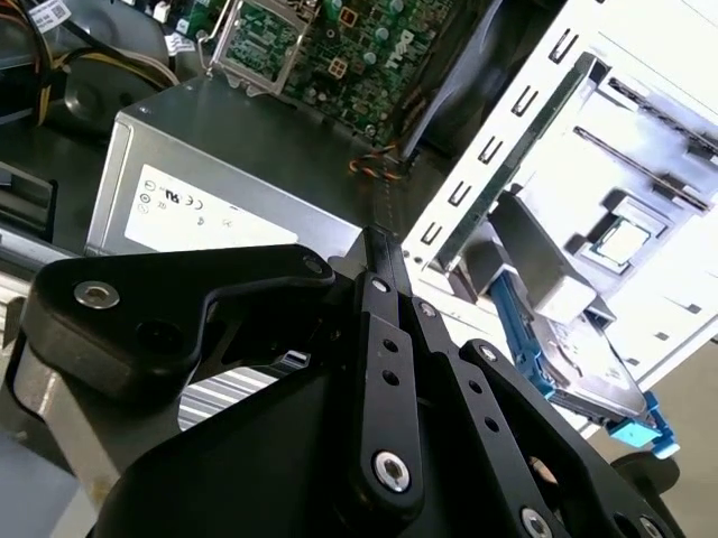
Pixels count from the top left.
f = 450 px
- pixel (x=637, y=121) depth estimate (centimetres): 33.4
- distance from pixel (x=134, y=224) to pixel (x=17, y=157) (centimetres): 14.2
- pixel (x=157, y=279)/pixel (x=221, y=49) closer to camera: pixel (x=157, y=279)
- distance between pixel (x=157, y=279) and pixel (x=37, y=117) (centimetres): 30.5
